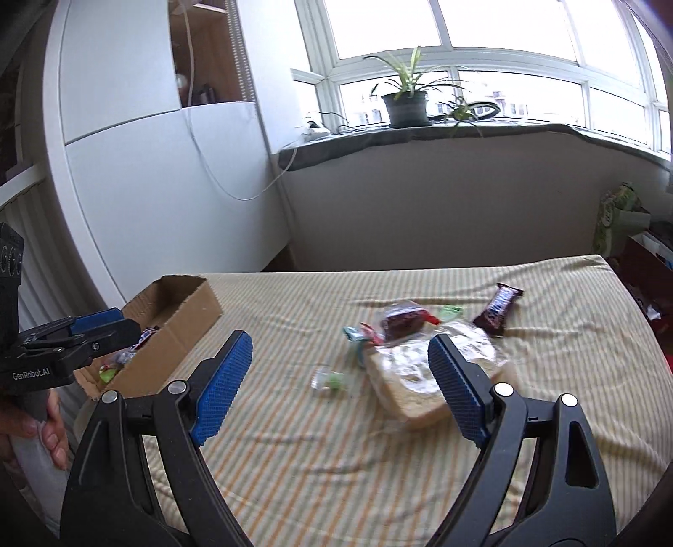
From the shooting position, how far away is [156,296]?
406mm

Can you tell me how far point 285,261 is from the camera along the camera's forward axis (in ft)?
3.16

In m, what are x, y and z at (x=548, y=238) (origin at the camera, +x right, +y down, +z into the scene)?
(0.660, -0.087, 0.613)

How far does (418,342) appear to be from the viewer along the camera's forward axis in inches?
8.66

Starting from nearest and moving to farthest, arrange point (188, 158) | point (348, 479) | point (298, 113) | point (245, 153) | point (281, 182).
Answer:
point (348, 479) < point (188, 158) < point (245, 153) < point (281, 182) < point (298, 113)

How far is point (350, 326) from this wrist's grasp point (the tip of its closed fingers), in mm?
183

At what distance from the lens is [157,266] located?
0.45m

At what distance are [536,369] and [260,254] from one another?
754 millimetres

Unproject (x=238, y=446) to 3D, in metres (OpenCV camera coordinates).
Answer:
(-0.092, 0.167, 0.184)

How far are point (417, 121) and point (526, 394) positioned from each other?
2.463 feet

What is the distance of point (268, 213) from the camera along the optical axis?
0.82 m

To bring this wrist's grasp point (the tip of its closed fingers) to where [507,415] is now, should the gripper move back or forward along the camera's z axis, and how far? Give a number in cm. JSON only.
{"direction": "back", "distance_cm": 7.5}

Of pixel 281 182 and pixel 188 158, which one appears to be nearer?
pixel 188 158

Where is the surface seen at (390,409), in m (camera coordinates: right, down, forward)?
(0.042, 0.115, 0.182)

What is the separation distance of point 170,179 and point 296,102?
71.0cm

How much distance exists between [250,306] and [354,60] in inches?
56.60

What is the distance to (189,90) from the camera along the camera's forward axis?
59.1 centimetres

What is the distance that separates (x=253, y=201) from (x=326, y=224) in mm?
256

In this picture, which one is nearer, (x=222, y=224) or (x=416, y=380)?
(x=416, y=380)

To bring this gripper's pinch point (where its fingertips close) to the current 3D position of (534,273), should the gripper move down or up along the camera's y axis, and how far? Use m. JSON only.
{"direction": "up", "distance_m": 0.026}

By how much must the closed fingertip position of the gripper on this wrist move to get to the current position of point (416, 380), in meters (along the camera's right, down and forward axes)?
(0.061, 0.054, 0.055)

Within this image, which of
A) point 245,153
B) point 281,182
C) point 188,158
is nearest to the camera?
point 188,158

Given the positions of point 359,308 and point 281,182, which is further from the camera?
point 281,182

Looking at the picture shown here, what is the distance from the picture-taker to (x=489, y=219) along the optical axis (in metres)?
0.66

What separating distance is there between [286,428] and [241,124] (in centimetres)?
77.2

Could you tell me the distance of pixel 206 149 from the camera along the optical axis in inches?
21.62

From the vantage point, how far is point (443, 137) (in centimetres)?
59.8
